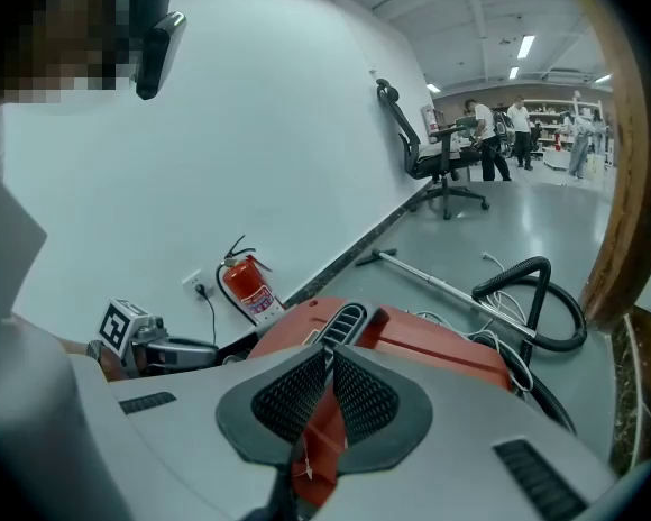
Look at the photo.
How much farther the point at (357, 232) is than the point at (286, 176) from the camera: 35.2 centimetres.
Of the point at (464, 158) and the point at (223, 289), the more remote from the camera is the point at (464, 158).
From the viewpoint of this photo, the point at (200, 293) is 55.5 centimetres away.
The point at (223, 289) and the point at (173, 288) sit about 19.4 centimetres from each other.
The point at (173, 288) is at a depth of 50.2 centimetres.
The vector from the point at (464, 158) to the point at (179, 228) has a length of 160.2 centimetres.
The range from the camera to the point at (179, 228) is 49.3 centimetres.
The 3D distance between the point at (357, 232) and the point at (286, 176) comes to 56.1 centimetres.
